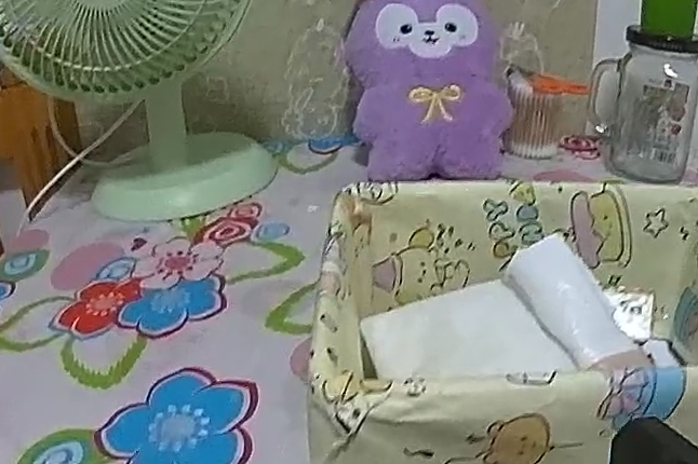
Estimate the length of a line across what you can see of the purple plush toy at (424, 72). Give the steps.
Real span: about 12.2 cm
Opposite edges: (359, 81), (497, 64)
Span in pixels = sqrt((497 - 359)^2 + (81 - 64)^2) = 139 px
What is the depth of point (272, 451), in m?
0.30
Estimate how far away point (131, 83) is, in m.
0.43
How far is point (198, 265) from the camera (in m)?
0.44
